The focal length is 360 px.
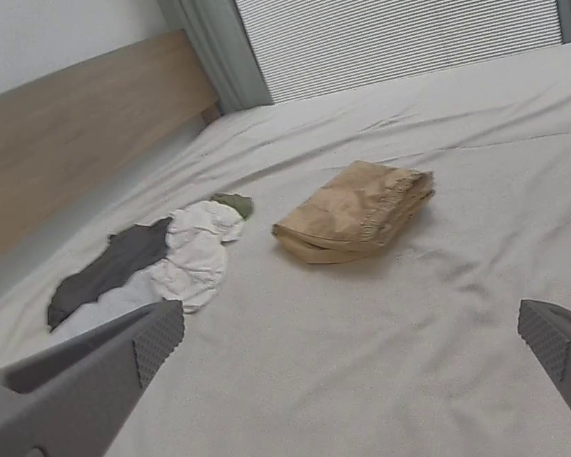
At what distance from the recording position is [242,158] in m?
1.12

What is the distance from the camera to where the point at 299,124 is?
1.21 meters

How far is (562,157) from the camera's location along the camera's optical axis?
514 mm

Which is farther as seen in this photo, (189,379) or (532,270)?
(189,379)

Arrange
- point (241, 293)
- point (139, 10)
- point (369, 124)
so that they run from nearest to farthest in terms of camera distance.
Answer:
point (241, 293) → point (369, 124) → point (139, 10)

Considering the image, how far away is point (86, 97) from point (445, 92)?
1.20 metres

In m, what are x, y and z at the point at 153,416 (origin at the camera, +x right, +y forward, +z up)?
(-0.179, 0.476, -0.255)

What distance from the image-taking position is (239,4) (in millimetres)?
1477

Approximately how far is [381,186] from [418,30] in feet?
3.27

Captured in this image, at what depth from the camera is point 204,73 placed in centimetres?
161.3

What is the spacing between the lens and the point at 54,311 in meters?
0.72

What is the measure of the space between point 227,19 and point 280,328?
136.7 cm

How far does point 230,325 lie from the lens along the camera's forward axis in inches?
22.59

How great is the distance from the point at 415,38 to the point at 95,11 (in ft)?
4.31

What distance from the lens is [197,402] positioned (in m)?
0.47

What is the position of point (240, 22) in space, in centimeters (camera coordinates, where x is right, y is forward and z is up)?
(-24.2, 151.9, 94.6)

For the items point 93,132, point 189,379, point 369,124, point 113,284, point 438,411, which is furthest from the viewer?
point 93,132

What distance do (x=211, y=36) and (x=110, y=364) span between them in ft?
5.43

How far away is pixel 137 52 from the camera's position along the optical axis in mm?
1321

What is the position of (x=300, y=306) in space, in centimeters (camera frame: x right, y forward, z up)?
(2.0, 54.7, -11.5)

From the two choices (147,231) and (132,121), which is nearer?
(147,231)

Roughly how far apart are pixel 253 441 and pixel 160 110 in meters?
1.32

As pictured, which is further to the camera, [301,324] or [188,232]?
[188,232]
